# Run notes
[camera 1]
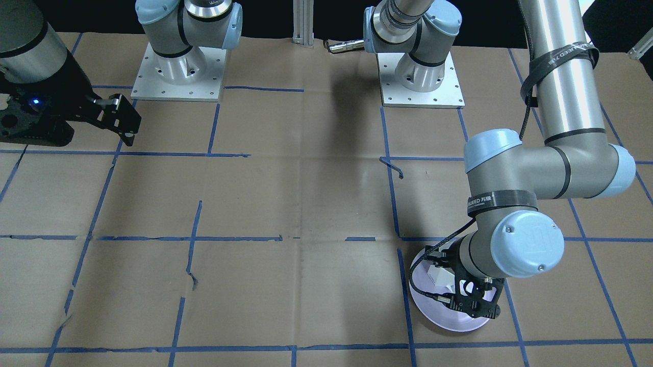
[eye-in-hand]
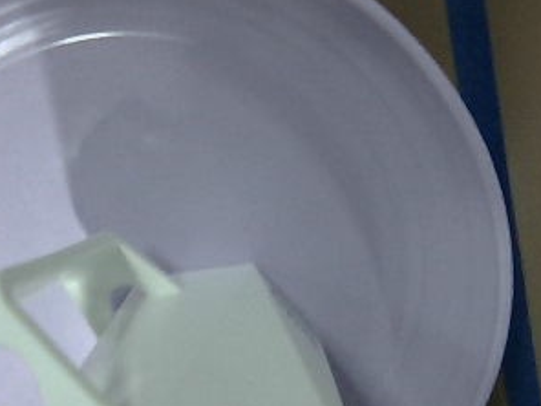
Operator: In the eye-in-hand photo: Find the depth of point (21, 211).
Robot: approx. 23.2cm
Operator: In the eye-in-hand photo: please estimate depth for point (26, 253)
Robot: approx. 23.7cm
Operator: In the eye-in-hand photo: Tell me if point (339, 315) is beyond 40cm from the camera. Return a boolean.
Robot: false
